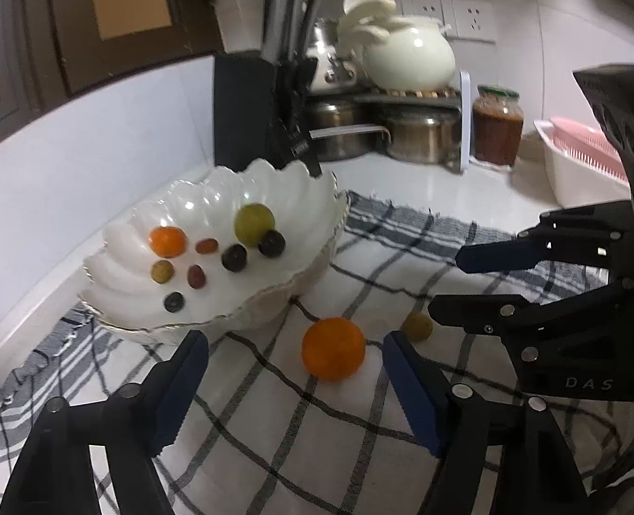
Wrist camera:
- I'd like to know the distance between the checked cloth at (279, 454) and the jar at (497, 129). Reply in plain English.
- A string stretched from the checked cloth at (279, 454) to the jar at (497, 129) would measure 55 centimetres.
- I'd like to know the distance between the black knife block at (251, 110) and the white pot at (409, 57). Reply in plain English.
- A string stretched from the black knife block at (251, 110) to the white pot at (409, 57) would measure 25 centimetres.
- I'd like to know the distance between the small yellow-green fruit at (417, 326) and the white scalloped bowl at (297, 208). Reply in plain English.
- A string stretched from the small yellow-green fruit at (417, 326) to the white scalloped bowl at (297, 208) would measure 20 centimetres.
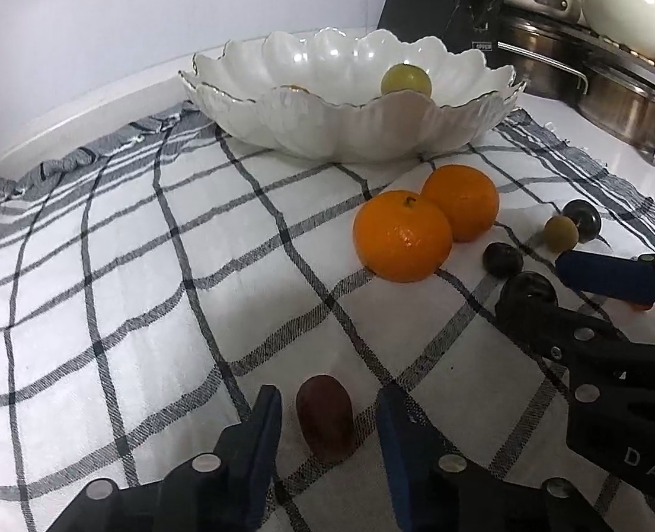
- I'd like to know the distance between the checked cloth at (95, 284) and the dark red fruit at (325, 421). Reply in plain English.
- A string stretched from the checked cloth at (95, 284) to the dark red fruit at (325, 421) would measure 16 centimetres.
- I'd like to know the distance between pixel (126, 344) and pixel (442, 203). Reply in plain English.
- A string stretched from pixel (126, 344) to pixel (442, 203) would measure 17 centimetres.
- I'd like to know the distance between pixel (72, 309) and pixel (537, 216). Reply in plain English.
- A string stretched from pixel (72, 309) to pixel (537, 216) would measure 30 centimetres.
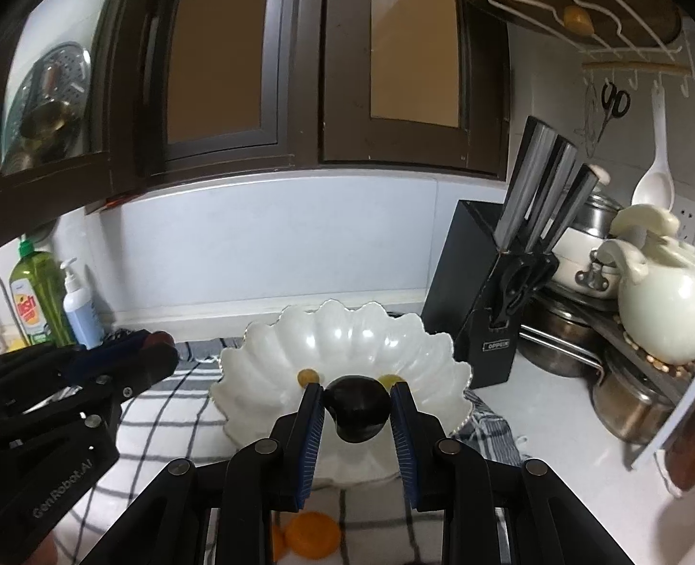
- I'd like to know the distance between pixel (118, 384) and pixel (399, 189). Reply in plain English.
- A string stretched from pixel (118, 384) to pixel (399, 189) would measure 42 centimetres.
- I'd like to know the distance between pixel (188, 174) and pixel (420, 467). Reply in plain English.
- A string stretched from pixel (188, 174) to pixel (420, 467) would measure 58 centimetres.
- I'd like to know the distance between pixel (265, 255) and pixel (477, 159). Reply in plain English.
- A string stretched from pixel (265, 255) to pixel (477, 159) would measure 42 centimetres.
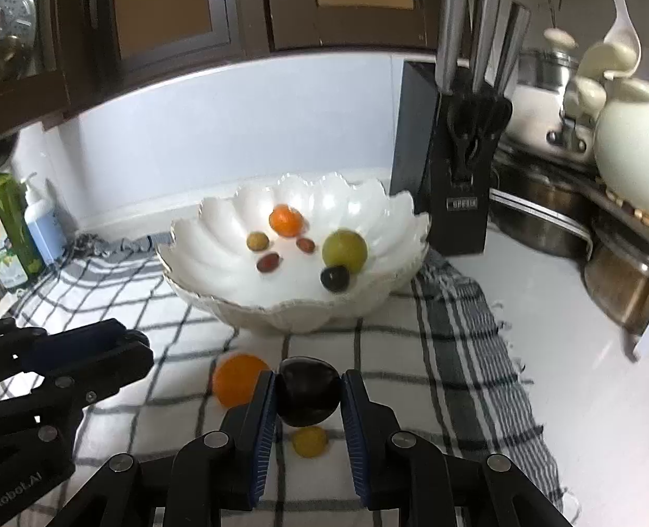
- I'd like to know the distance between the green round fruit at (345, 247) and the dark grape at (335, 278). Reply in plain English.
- A string stretched from the green round fruit at (345, 247) to the dark grape at (335, 278) would measure 4 centimetres.
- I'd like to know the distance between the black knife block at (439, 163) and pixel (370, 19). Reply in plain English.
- A string stretched from the black knife block at (439, 163) to pixel (370, 19) would measure 32 centimetres.
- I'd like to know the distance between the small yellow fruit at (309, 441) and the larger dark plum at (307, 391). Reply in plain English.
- A string stretched from the small yellow fruit at (309, 441) to the larger dark plum at (307, 391) would measure 10 centimetres.
